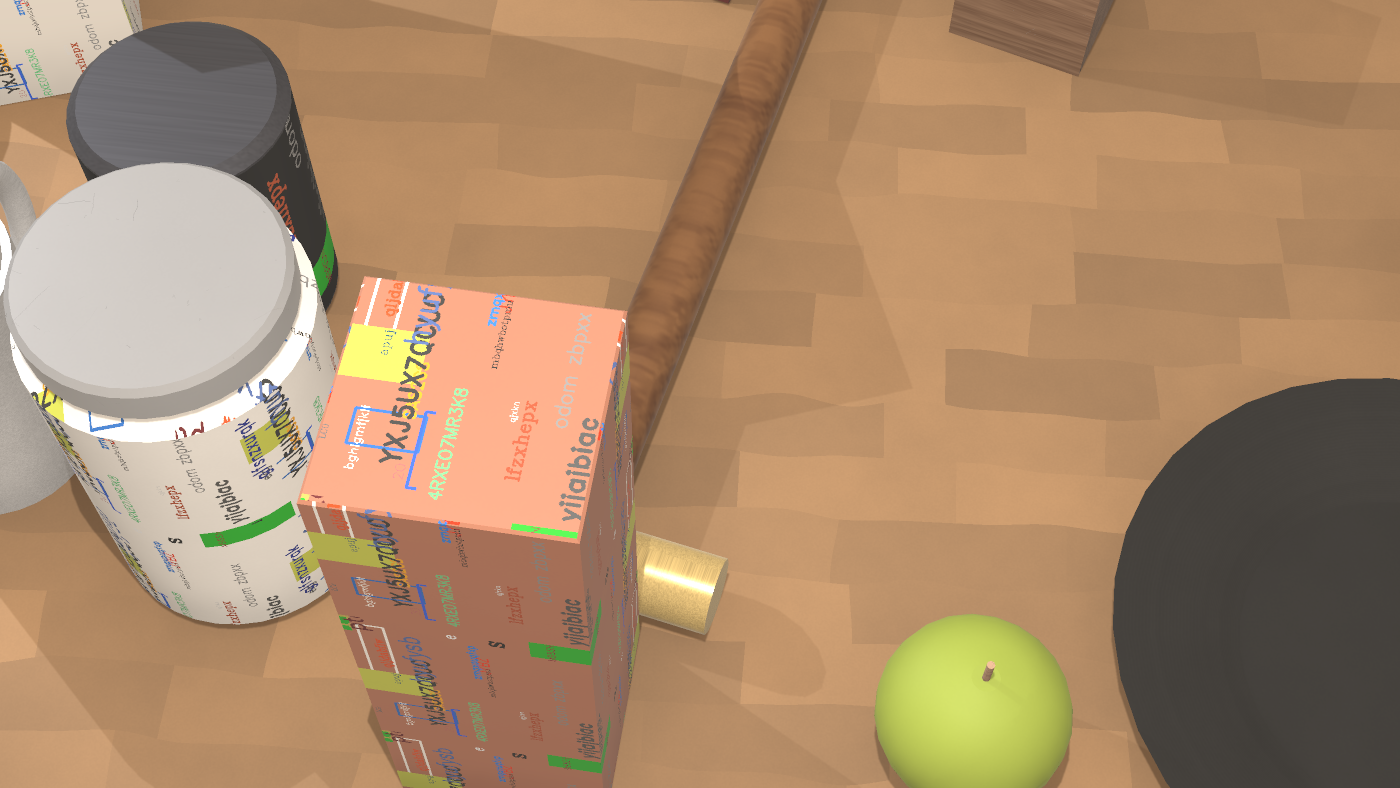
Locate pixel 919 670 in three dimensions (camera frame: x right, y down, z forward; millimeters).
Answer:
(68, 86, 570)

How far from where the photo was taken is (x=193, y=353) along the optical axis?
20.07 inches

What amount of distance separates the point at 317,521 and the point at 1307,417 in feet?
1.264

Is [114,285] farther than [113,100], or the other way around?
[113,100]

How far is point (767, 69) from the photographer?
2.399 feet

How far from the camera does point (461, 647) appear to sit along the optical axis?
0.491 metres

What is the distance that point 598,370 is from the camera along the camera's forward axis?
449 millimetres

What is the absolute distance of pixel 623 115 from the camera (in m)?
0.750

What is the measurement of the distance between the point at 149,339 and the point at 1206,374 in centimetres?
38.6

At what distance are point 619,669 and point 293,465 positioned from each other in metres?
0.118

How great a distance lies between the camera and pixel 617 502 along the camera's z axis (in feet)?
1.633

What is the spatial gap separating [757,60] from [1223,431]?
0.761 feet

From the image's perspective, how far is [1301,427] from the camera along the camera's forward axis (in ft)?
2.175

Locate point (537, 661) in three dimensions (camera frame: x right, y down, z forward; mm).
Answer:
(-43, 71, 491)

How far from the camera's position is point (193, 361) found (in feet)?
1.668

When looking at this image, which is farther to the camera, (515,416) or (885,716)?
(885,716)
